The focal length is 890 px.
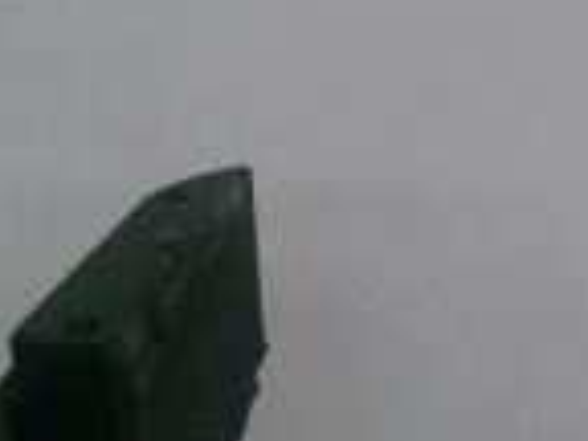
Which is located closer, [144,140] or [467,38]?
[144,140]

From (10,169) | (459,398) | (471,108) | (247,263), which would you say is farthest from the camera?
(471,108)

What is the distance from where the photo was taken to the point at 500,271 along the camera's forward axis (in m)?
0.179

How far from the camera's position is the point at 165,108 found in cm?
20.0

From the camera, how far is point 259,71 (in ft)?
0.688

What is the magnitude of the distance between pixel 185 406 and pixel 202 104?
0.129 m

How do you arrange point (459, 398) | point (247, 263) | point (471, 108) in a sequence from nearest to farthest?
point (247, 263) → point (459, 398) → point (471, 108)

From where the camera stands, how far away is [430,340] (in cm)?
16.8

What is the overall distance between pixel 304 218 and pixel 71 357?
0.379 ft

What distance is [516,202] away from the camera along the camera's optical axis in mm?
191

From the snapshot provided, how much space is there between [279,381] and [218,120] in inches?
2.54

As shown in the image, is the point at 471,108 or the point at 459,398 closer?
the point at 459,398

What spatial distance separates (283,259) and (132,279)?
99 mm

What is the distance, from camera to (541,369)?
6.50 inches

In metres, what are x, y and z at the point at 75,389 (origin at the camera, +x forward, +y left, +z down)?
(0.071, 0.016, 0.013)

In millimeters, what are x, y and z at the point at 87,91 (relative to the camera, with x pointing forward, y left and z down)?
(201, 43, -28)

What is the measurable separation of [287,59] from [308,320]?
7.2 centimetres

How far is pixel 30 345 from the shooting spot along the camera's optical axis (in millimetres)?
72

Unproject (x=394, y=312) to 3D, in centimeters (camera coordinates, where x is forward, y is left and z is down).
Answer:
(17.1, -2.0, 1.8)

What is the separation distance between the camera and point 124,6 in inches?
8.64

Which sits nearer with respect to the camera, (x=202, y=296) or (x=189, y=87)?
(x=202, y=296)

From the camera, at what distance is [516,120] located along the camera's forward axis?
0.680 ft
